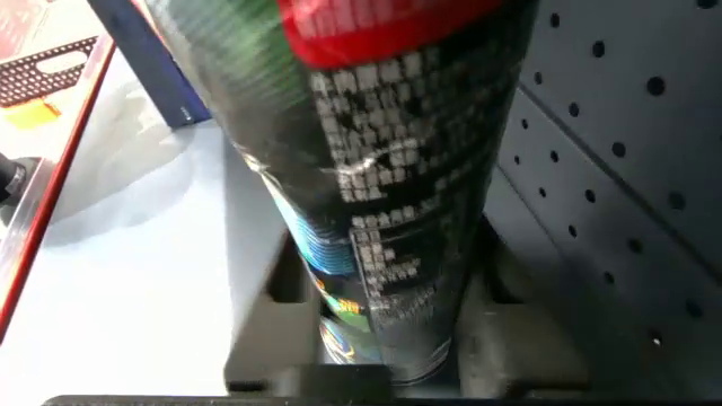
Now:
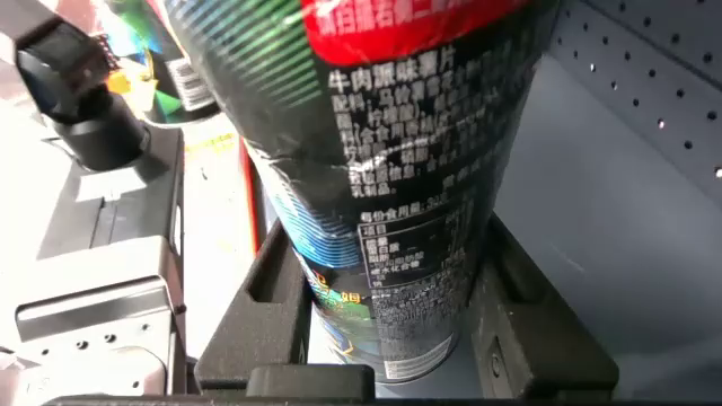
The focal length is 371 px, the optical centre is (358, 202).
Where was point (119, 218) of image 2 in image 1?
out of view
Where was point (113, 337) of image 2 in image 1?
out of view
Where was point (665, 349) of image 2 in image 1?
out of view
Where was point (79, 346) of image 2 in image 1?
out of view
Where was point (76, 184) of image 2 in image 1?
out of view
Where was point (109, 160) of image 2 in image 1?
out of view
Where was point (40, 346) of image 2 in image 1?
out of view
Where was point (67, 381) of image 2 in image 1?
out of view
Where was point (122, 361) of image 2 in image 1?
out of view
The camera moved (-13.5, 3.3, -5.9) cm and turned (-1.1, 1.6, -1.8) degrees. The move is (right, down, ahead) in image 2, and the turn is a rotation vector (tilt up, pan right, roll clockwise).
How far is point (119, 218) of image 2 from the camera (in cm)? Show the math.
Same point in image 1: out of view, so can't triangulate
Depth by eye ≈ 41.8 cm
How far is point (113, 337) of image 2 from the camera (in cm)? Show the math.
Same point in image 1: out of view, so can't triangulate
Depth by eye ≈ 35.9 cm
